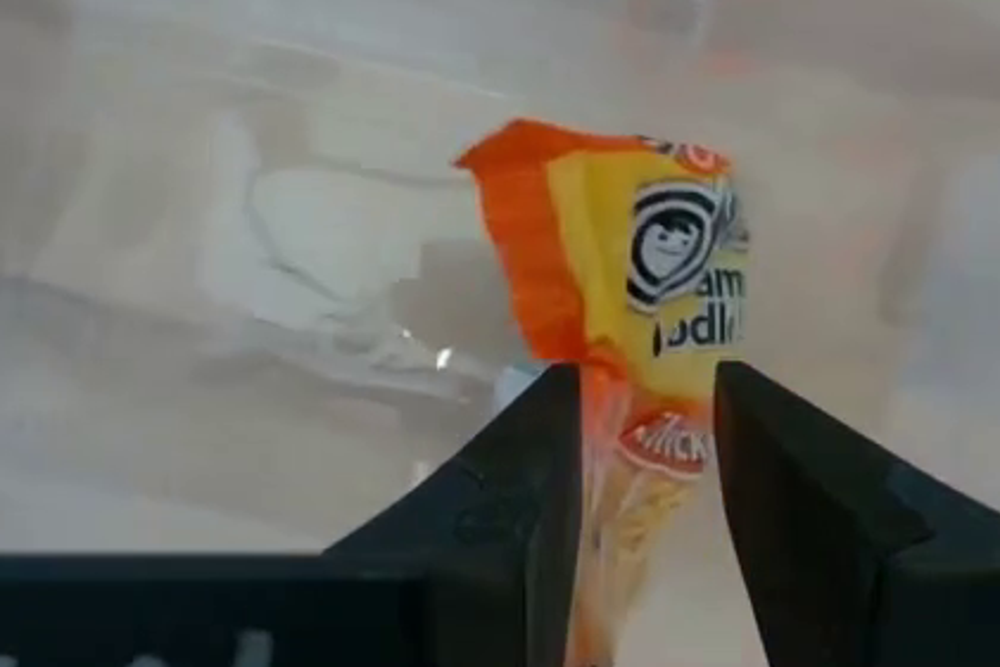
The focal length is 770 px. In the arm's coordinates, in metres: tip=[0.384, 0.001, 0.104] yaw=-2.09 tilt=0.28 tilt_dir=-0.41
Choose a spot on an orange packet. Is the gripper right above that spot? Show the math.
Orange packet: pixel (633, 340)
Where the gripper would land: (653, 373)
Error right in the image ≈ -0.003 m
Error up in the image ≈ 0.005 m
Image right, in the arm's axes = (cos(yaw), sin(yaw)) = (cos(-2.09), sin(-2.09)) = (-0.496, -0.868)
Image up, in the arm's axes = (-sin(yaw), cos(yaw)) = (0.868, -0.496)
Move = error right * image right + error up * image up = -0.003 * (-0.496, -0.868) + 0.005 * (0.868, -0.496) = (0.006, 0.000) m
New position = tip + move = (0.384, 0.001) + (0.006, 0.000) = (0.390, 0.001) m
Distance to move = sqrt(0.006^2 + 0.000^2) = 0.006 m
Lined up (within 0.02 m)? 0.006 < 0.02, so yes
